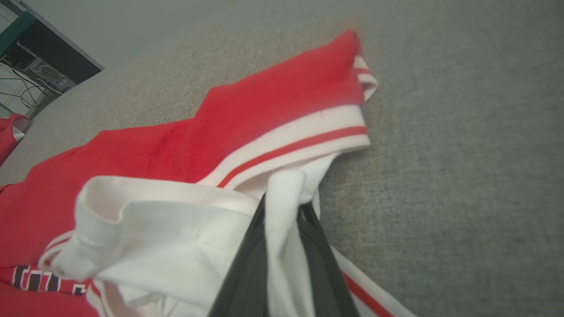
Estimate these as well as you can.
Is the garment @ (220, 145) or is pixel (486, 244) the farther one from the camera? The garment @ (220, 145)
Please report the distance between the lens and pixel (339, 147). 82 millimetres
depth from camera for pixel (469, 116) 82 millimetres
Determine whether pixel (292, 139) is located at a distance greater than 200 millimetres from the camera. True or false? False
what is distance of pixel (414, 277) to the camera 68 millimetres
how far apart the garment @ (220, 145) and pixel (469, 116) 104 millimetres
Tell me how far into the scene pixel (419, 183) sits, measured from the camera. 78 millimetres
